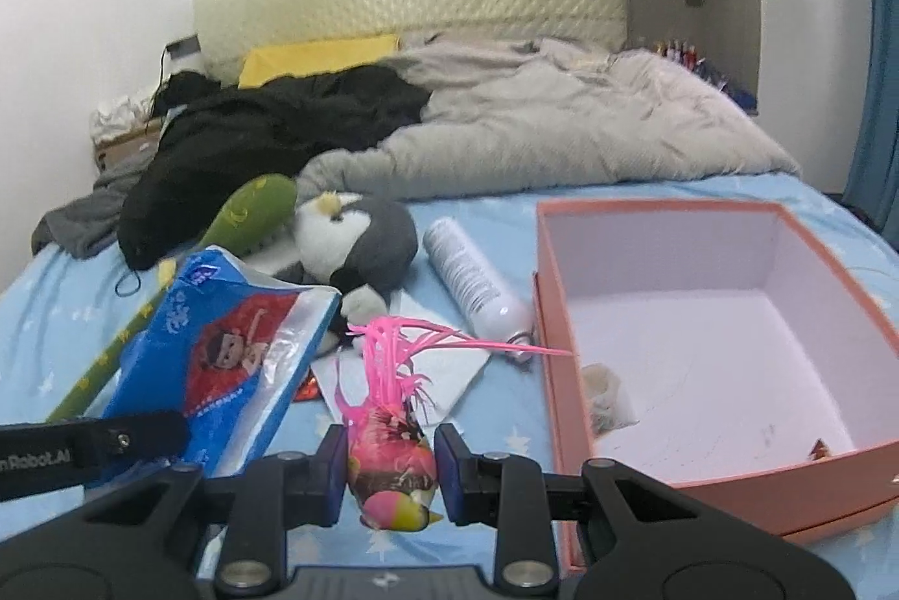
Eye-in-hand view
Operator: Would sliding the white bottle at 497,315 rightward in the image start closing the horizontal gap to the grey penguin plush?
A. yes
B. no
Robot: B
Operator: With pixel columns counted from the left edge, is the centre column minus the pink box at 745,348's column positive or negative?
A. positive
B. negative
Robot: B
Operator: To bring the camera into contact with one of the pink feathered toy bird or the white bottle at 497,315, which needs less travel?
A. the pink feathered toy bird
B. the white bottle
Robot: A
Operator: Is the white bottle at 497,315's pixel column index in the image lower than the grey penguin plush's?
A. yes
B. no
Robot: B
